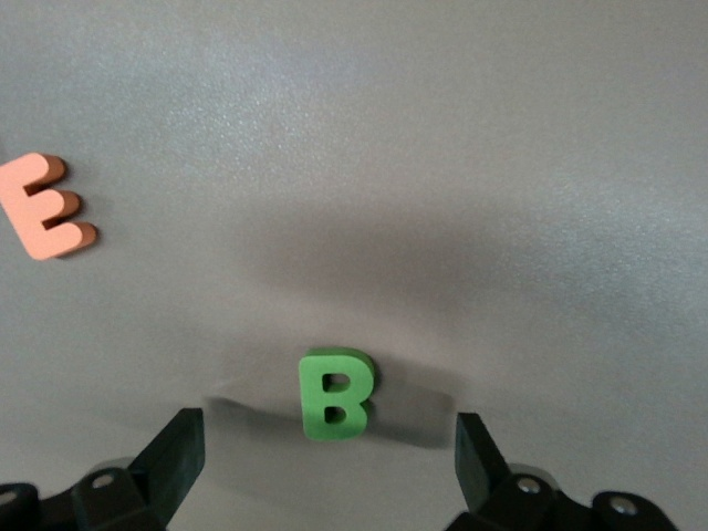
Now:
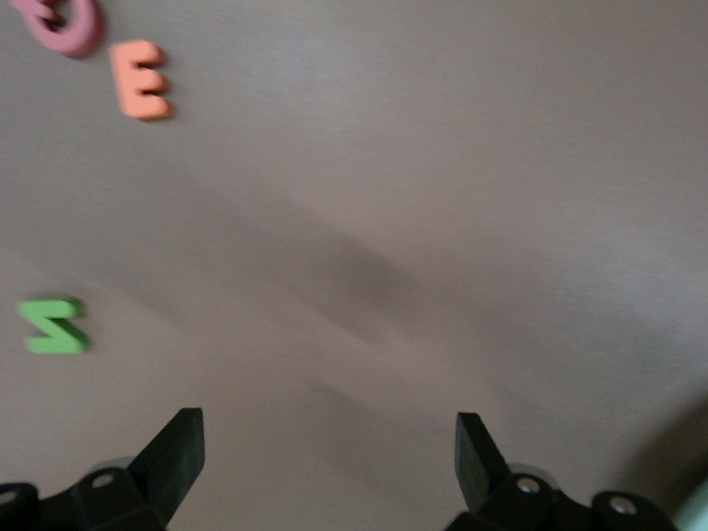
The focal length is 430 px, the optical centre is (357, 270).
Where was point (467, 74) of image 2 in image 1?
[481, 81]
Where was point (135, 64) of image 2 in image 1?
[24, 189]
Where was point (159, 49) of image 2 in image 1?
[55, 158]
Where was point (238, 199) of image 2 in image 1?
[217, 326]
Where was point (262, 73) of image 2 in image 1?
[205, 153]
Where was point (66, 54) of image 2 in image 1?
out of view
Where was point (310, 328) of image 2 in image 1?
[360, 463]
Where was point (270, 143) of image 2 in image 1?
[240, 241]
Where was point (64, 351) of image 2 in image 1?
out of view
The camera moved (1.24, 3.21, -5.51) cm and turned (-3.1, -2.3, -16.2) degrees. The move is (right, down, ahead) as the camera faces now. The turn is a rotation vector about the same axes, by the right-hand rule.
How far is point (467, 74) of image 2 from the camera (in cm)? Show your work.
In image 1: (481, 81)
Lens distortion: small
Without the rotation = (481, 81) rotated by (3.1, 2.3, 16.2) degrees = (556, 96)
Parallax in x = 556 - 467 = 89 px
Pixels from centre = 556 - 357 = 199 px
Depth = (focal length * move right - pixels from centre * move ahead) / parallax = (430 * 1.24 - 199 * (-5.51)) / 89 = (533.2 - (-1096.49)) / 89 = 1629.69 / 89 = 18.3 cm
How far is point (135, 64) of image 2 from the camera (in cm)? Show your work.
In image 1: (24, 189)
Lens distortion: small
Without the rotation = (24, 189) rotated by (3.1, 2.3, 16.2) degrees = (83, 81)
Parallax in x = 83 - 135 = -52 px
Pixels from centre = 83 - 357 = -274 px
Depth = (focal length * move right - pixels from centre * move ahead) / parallax = (430 * 1.24 - (-274) * (-5.51)) / (-52) = (533.2 - 1509.74) / (-52) = -976.54 / (-52) = 18.8 cm
